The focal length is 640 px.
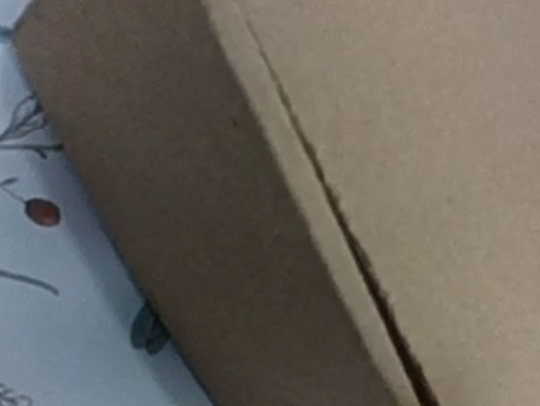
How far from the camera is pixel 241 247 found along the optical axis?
0.103 meters

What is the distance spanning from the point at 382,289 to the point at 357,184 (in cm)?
1.6

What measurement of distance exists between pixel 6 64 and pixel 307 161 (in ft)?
0.248

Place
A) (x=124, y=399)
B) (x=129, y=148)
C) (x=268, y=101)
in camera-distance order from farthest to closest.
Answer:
(x=124, y=399), (x=129, y=148), (x=268, y=101)

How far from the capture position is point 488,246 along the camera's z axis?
0.119 meters

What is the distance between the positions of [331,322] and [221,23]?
4.8 centimetres

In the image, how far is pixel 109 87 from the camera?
107mm

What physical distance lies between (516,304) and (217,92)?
7.7 centimetres

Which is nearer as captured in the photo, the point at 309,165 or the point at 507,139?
the point at 309,165

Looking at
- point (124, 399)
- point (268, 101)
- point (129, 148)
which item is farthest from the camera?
point (124, 399)

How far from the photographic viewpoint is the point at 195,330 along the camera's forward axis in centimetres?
13.1

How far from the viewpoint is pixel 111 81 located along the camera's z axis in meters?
0.105

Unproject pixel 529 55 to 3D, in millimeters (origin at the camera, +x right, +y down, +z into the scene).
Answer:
(65, -37, 147)

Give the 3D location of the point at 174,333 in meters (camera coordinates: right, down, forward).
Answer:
(-0.021, 0.029, 0.138)

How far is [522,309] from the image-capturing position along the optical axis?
12.5 centimetres

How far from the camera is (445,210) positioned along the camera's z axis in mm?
110

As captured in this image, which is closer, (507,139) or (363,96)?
(363,96)

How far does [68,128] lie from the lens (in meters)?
0.124

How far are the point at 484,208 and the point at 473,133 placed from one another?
0.015 meters

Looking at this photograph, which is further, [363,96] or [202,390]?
[202,390]

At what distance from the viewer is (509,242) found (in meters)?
0.125

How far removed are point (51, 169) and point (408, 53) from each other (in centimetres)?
7.6

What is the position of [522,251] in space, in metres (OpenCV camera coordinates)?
(0.053, 0.010, 0.128)
